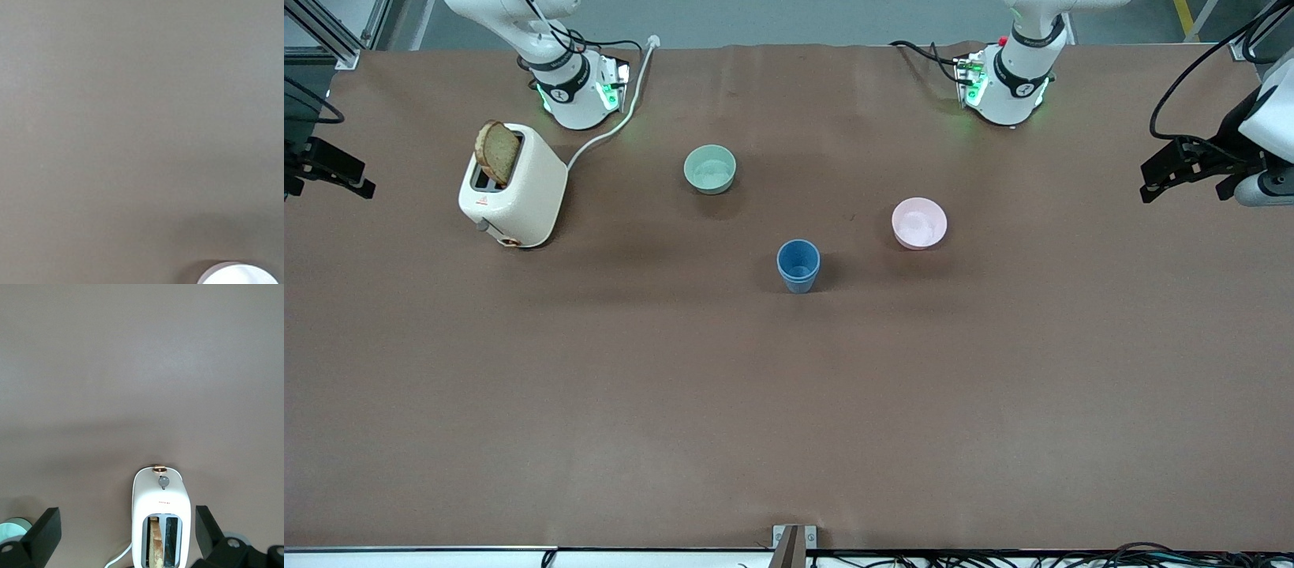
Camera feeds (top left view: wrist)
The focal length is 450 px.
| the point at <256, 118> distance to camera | 25.0 inches |
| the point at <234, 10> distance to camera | 24.4 inches |
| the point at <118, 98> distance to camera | 24.1 inches |
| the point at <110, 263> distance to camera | 24.8 inches |
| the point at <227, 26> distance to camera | 24.4 inches |
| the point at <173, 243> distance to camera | 25.1 inches |
